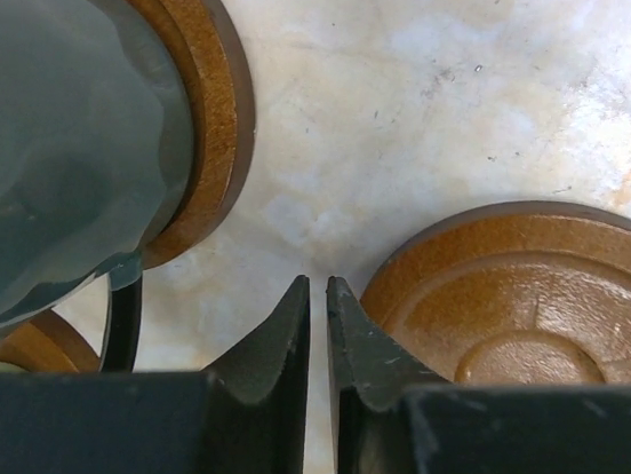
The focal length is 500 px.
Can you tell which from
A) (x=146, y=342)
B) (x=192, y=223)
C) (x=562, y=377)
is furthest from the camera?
(x=146, y=342)

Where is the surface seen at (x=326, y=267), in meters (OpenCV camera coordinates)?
(0.003, 0.009, 0.156)

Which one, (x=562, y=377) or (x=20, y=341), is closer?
(x=562, y=377)

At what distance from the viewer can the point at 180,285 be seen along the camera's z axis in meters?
0.18

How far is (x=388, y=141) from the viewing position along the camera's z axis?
0.448ft

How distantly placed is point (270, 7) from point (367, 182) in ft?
0.18

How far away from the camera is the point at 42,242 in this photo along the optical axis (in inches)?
3.81

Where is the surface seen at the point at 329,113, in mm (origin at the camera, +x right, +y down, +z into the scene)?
(4, -35, 139)

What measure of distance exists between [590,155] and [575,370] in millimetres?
57

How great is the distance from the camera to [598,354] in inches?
5.06

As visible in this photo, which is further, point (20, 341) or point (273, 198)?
point (20, 341)

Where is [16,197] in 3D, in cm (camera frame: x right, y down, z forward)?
(-5.3, -0.7, 8.7)

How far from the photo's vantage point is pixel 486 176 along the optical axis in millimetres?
131

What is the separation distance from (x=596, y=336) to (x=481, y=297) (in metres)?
0.03

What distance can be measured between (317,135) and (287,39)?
28mm

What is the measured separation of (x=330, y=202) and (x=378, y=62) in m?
0.04

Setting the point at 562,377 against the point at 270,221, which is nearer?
the point at 562,377

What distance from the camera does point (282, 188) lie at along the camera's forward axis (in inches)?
5.98

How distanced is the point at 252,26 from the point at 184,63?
0.072ft

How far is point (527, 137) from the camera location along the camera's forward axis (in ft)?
0.41

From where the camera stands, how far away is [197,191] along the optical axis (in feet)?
0.48

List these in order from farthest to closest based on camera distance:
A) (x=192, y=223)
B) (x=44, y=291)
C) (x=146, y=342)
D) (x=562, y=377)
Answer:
(x=146, y=342) → (x=192, y=223) → (x=562, y=377) → (x=44, y=291)

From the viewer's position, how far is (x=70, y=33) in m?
0.10
